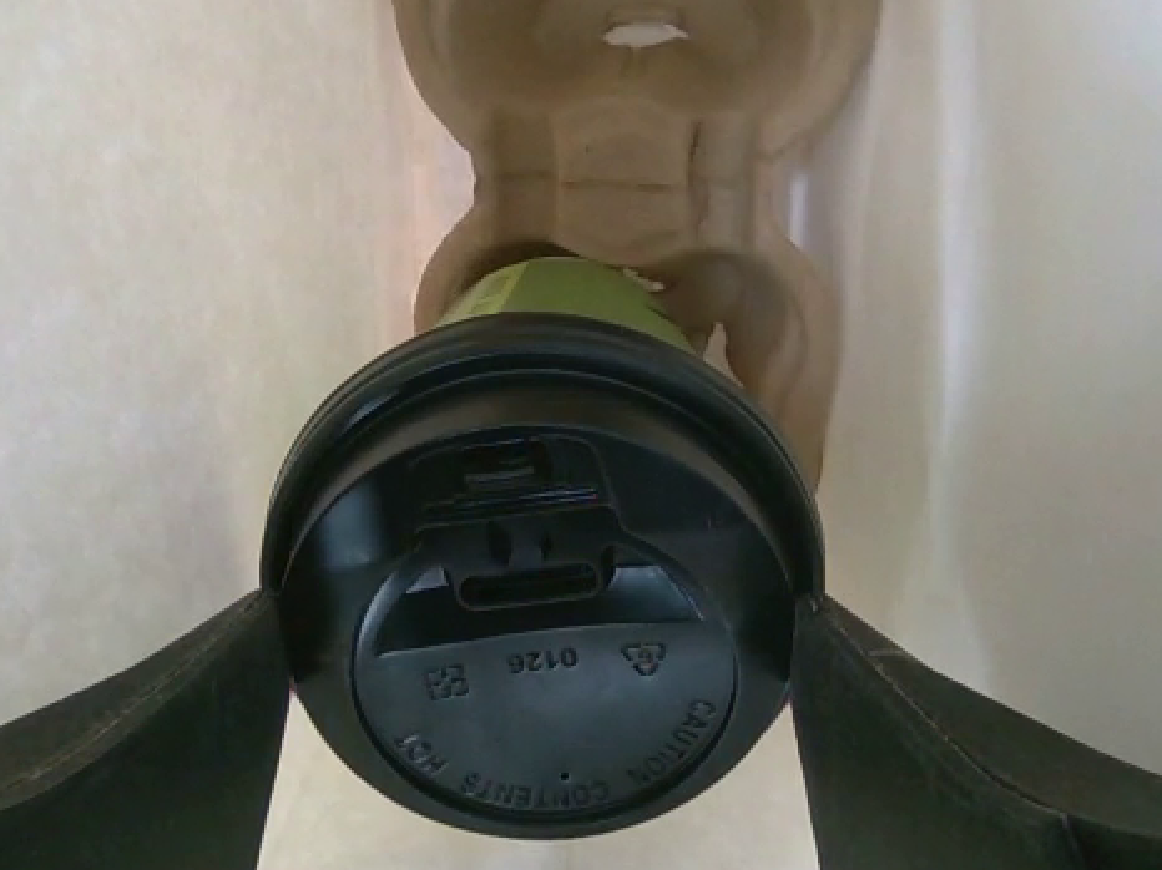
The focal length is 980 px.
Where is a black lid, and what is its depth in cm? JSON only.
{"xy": [542, 549], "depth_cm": 13.2}
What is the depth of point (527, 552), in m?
0.132
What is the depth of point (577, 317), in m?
0.136
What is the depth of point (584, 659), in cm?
13.6
